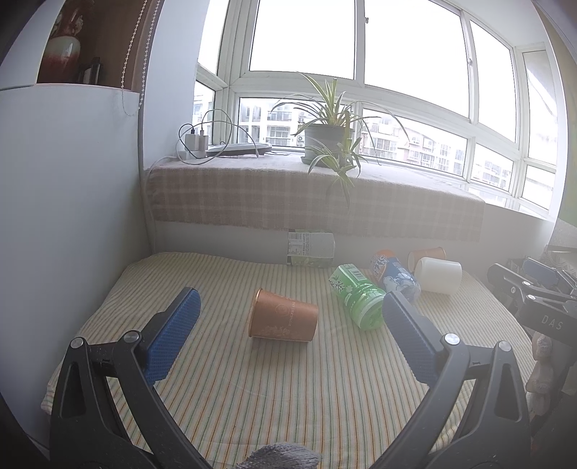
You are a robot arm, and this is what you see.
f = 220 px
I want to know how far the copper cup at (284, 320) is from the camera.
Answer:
around 26.2 centimeters
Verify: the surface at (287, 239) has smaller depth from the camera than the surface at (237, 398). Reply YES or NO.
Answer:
NO
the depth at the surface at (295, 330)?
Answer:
around 26.1 centimeters
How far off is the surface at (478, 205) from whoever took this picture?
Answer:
around 46.3 centimeters
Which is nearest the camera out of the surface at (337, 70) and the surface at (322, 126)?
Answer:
the surface at (322, 126)
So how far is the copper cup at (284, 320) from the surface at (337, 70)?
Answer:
around 128.7 centimeters
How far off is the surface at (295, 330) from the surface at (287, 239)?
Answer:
around 25.5 centimeters
